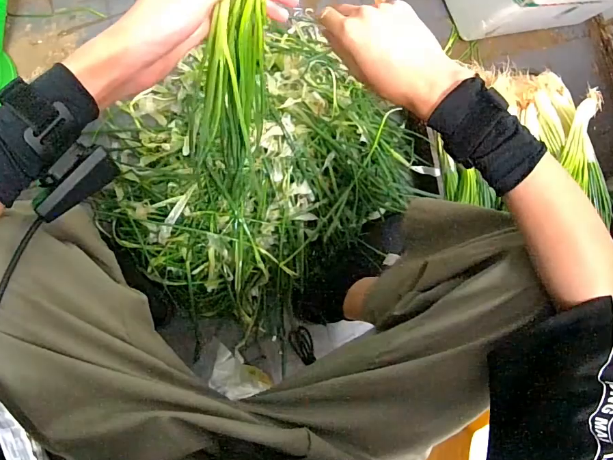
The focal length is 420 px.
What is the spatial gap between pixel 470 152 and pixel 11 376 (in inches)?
15.29

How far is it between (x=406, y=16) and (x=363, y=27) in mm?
44

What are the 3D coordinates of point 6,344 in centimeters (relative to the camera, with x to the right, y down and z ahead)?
(-20.6, 9.1, 23.5)

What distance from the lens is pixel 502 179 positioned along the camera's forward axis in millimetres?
299

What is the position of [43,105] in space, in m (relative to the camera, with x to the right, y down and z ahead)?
(-0.160, -0.074, 0.211)

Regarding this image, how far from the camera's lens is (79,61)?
221 mm

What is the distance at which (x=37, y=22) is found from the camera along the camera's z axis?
2.162 ft

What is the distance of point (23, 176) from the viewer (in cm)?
21.7

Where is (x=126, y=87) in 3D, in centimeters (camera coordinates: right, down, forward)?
(-12.3, -9.7, 25.7)

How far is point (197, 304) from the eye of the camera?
75.3 centimetres

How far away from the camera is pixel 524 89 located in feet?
2.18

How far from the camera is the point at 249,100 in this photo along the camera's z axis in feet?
1.25

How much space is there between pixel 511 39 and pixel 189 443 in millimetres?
1135

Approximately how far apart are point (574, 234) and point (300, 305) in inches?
23.47

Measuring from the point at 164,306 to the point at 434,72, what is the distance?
0.62 metres

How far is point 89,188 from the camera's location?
27.3cm

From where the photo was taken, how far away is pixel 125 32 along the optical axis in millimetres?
230
